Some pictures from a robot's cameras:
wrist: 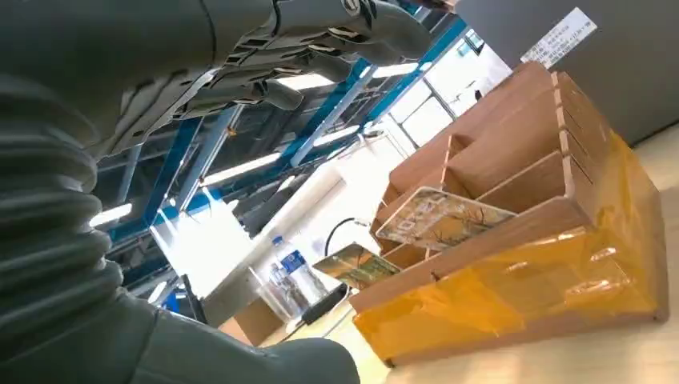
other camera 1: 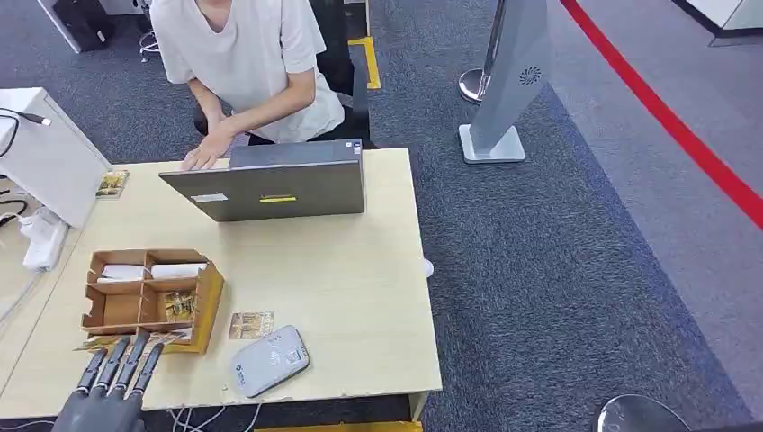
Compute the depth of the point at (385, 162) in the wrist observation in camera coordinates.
74.9 cm
